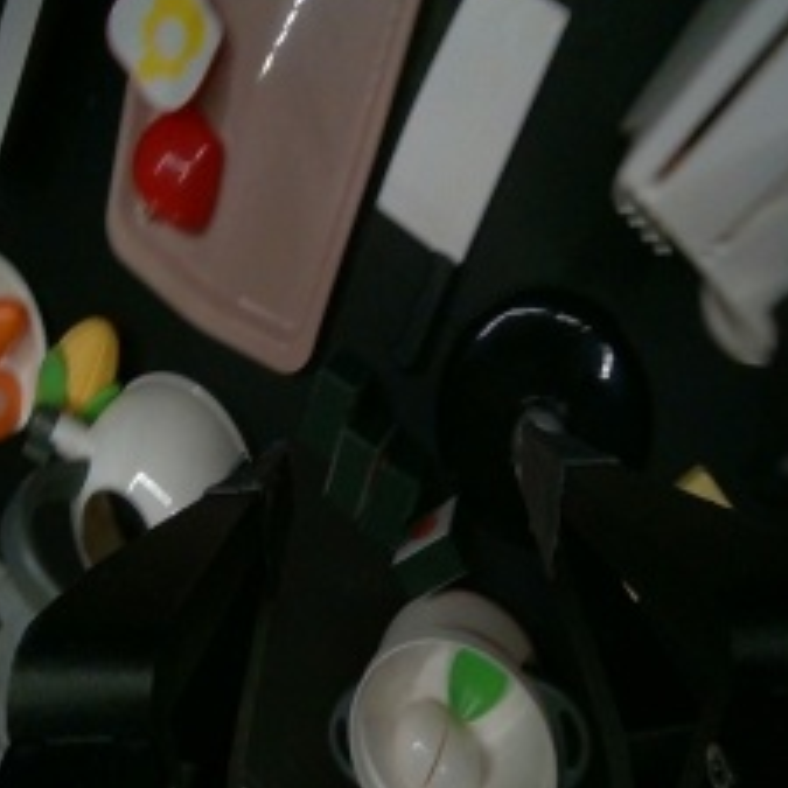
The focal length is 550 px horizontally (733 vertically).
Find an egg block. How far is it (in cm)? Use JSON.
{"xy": [169, 33], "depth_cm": 29.8}
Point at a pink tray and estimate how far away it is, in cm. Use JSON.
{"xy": [281, 141], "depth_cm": 32.1}
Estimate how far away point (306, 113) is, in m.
0.31
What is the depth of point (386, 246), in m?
0.32
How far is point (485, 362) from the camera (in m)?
0.29
